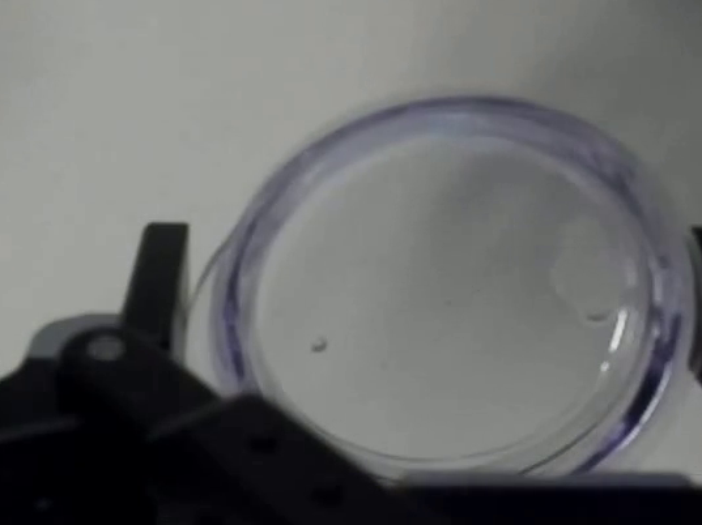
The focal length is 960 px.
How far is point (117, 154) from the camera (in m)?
0.25
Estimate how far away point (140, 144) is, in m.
0.25
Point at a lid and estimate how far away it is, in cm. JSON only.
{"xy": [447, 293], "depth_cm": 27.7}
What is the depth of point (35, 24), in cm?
24.0
